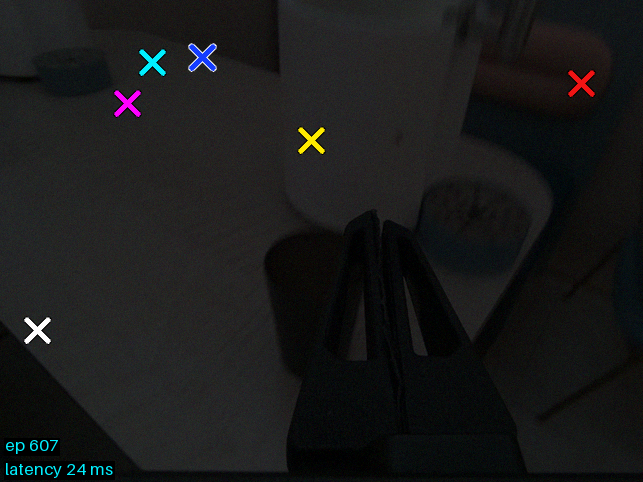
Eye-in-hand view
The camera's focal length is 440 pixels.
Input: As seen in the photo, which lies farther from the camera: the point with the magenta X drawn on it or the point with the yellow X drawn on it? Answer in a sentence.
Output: Probably the point with the magenta X drawn on it.
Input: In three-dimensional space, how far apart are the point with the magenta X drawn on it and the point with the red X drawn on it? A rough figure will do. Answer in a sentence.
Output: The distance is about 1094 millimeters.
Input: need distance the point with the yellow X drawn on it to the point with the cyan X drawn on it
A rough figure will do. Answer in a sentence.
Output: The distance is about 764 millimeters.
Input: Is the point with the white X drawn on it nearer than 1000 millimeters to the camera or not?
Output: yes
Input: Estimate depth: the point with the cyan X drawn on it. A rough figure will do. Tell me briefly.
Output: About 1052 millimeters from the camera.
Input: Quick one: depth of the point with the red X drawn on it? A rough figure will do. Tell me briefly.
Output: 1115 millimeters from the camera.
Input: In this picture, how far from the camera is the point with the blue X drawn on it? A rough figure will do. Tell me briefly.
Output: 1106 millimeters from the camera.
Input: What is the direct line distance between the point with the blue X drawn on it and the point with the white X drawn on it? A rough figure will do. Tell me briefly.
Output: Approximately 872 millimeters.
